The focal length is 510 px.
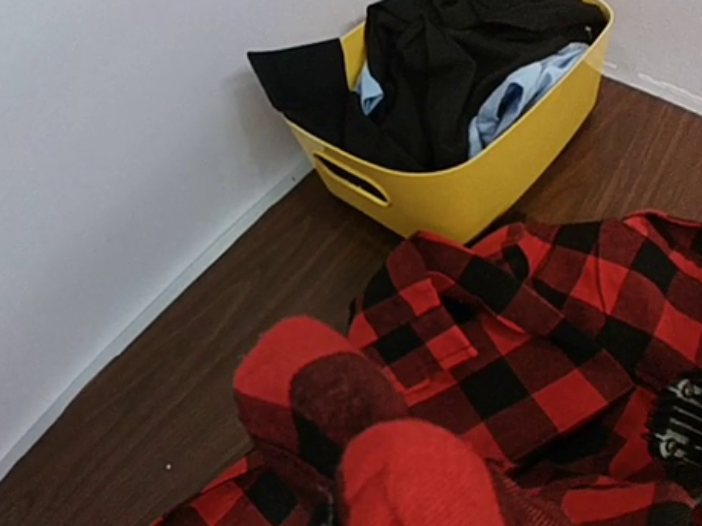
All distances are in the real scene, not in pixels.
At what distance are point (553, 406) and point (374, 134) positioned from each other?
10.60 inches

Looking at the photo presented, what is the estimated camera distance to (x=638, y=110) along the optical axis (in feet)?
1.574

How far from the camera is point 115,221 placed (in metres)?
0.435

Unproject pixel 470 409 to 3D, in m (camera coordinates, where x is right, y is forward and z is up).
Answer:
(0.082, 0.338, -0.101)

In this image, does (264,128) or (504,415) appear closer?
(504,415)

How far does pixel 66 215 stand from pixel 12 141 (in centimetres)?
8.5

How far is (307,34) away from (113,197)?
25.0 centimetres

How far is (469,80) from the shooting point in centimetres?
40.3

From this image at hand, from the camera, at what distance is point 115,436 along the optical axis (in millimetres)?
414

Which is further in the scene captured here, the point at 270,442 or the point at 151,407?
the point at 151,407

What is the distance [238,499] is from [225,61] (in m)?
0.375

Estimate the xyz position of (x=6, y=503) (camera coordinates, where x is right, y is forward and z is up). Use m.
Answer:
(-0.345, 0.396, -0.241)

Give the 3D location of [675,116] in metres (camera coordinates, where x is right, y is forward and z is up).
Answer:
(0.349, 0.462, 0.158)

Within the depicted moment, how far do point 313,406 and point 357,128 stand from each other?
368 millimetres

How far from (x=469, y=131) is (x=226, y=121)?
228 mm

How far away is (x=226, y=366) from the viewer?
1.409 feet

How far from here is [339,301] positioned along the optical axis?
0.440m

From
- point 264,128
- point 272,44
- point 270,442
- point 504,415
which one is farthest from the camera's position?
point 264,128

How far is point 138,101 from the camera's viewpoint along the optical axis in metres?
0.398

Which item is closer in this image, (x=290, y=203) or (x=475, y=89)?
(x=475, y=89)

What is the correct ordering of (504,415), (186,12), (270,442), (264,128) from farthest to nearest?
(264,128) > (186,12) > (504,415) > (270,442)

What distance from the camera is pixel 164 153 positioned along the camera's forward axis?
1.441 feet

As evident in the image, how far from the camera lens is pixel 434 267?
0.343m
